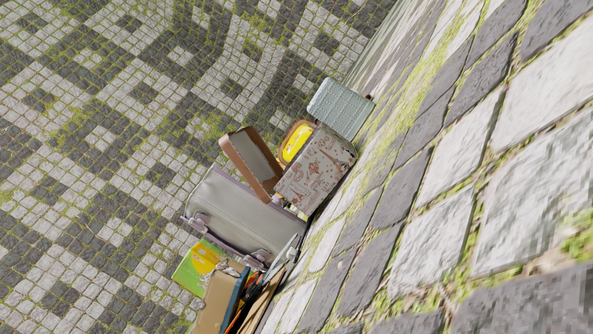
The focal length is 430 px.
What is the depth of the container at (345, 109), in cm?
86.8
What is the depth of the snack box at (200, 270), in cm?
91.8
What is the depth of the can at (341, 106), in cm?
103.2
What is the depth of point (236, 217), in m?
0.712
